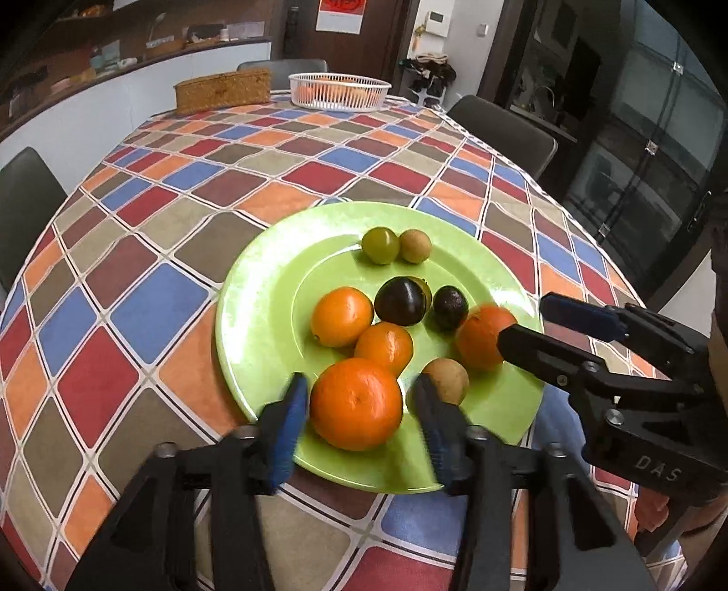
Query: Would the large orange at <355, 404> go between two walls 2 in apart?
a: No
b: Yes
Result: b: Yes
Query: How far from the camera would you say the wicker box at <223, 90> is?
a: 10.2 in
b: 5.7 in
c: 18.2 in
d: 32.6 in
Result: c: 18.2 in
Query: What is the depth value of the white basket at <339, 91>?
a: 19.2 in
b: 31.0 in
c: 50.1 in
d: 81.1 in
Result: a: 19.2 in
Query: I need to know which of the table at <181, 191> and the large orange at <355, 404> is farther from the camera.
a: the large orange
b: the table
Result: b: the table
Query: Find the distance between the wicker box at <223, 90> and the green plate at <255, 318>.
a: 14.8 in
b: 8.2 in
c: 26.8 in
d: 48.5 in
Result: c: 26.8 in
